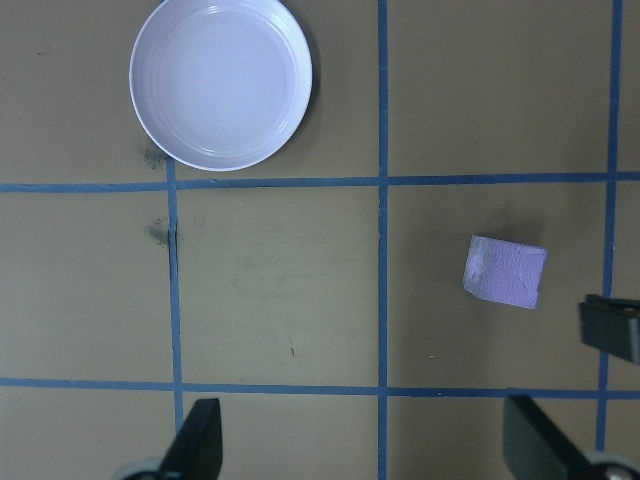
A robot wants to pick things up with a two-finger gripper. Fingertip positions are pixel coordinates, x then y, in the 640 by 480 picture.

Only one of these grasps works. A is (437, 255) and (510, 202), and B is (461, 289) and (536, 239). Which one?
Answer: B

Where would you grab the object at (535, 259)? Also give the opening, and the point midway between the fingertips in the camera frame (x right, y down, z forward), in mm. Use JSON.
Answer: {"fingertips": [[492, 307], [509, 230]], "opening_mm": 81, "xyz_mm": [178, 33, 469]}

